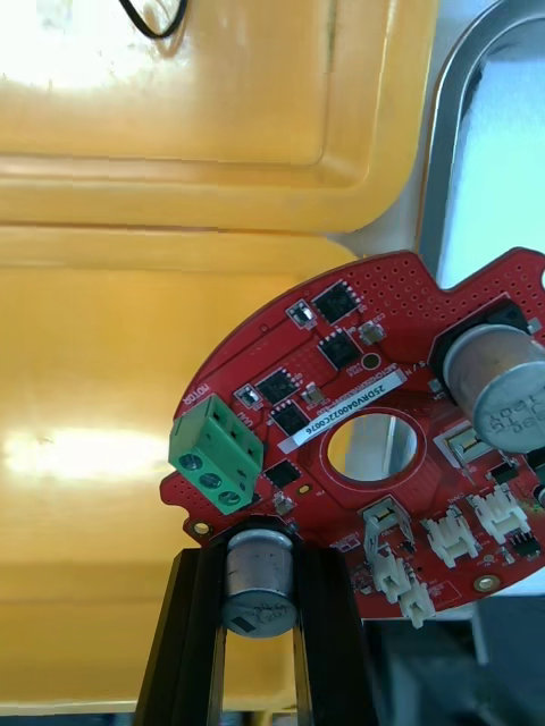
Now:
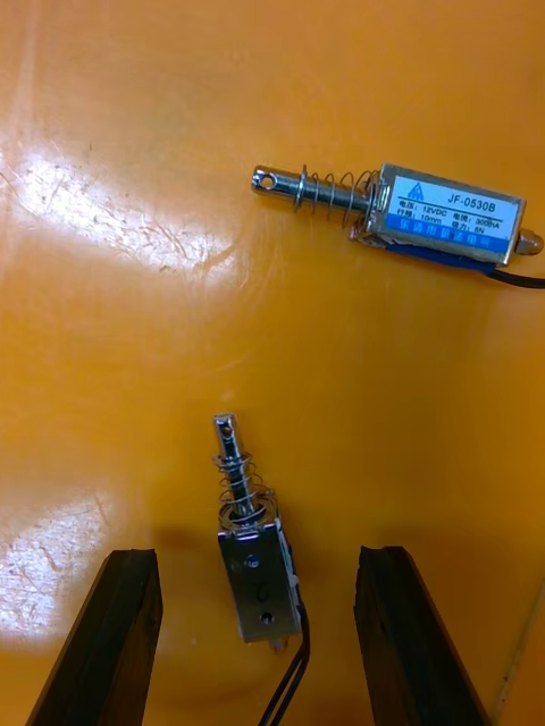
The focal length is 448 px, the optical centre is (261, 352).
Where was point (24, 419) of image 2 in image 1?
out of view
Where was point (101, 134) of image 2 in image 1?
out of view
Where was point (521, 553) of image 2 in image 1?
out of view
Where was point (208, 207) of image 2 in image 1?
out of view
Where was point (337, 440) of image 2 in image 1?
out of view
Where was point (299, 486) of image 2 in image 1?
out of view
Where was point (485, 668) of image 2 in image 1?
out of view
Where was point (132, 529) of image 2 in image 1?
out of view
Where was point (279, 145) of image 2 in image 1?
out of view
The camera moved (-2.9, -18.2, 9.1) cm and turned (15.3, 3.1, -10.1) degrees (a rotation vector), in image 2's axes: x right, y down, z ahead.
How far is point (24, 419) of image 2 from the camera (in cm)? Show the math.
In image 1: out of view, so can't triangulate
Depth by eye ~ 10.7 cm
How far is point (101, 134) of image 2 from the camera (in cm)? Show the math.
In image 1: out of view, so can't triangulate
Depth by eye ~ 9.7 cm
